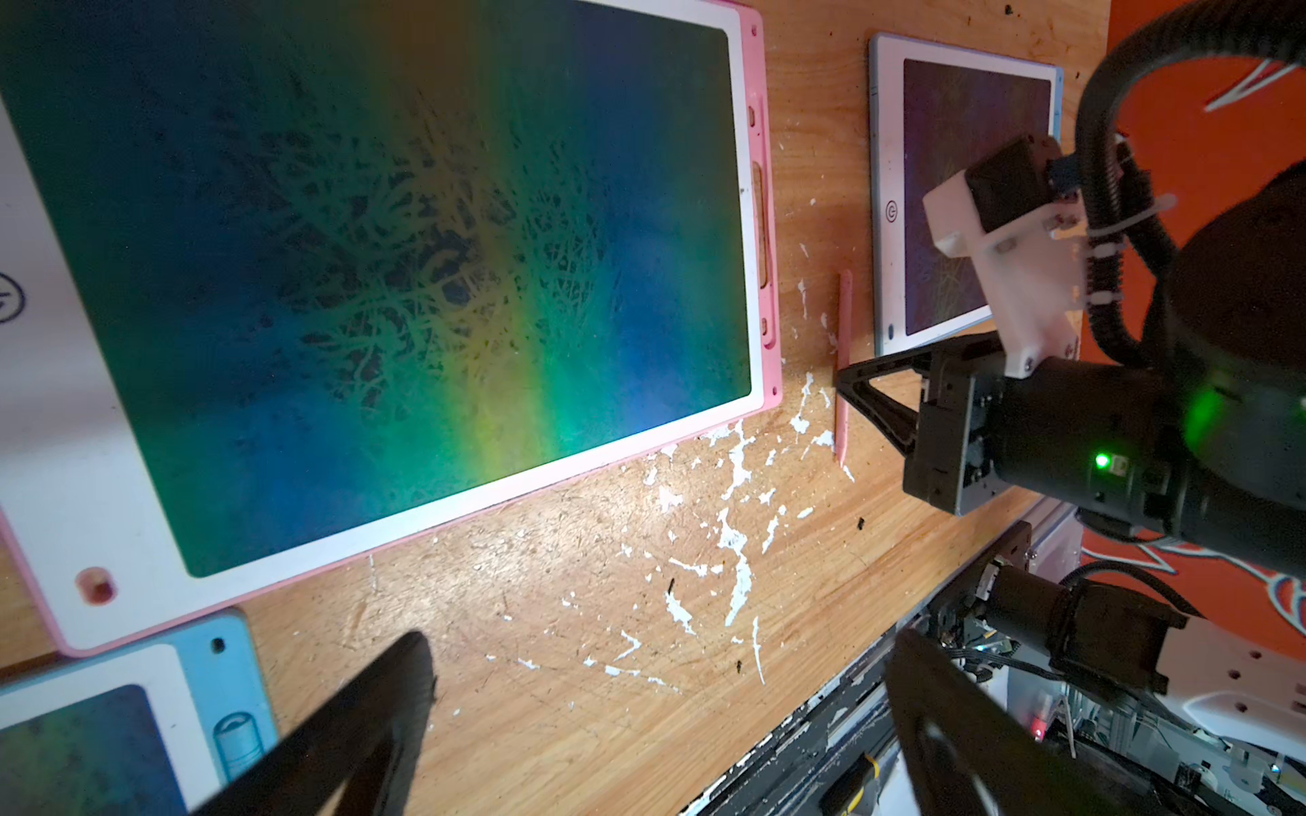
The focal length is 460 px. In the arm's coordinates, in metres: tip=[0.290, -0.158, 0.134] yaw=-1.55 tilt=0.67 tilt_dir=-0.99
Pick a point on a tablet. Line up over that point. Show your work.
Tablet: at (388, 259)
Going straight down, the gripper lands at: (506, 498)
Gap right in the image ~ -0.036 m
Gap up in the image ~ 0.086 m
Image right, in the arm's axes = (cos(yaw), sin(yaw)) = (cos(-1.55), sin(-1.55)) = (0.021, -1.000)
Image up, in the arm's axes = (-sin(yaw), cos(yaw)) = (1.000, 0.021)
Move = gap right * image right + gap up * image up = -0.036 * (0.021, -1.000) + 0.086 * (1.000, 0.021) = (0.085, 0.038) m
New position = tip + move = (0.290, -0.158) + (0.085, 0.038) = (0.375, -0.120) m
Distance to move = sqrt(0.085**2 + 0.038**2) = 0.093 m
Lined up already (within 0.02 m)? 0.093 >= 0.02, so no
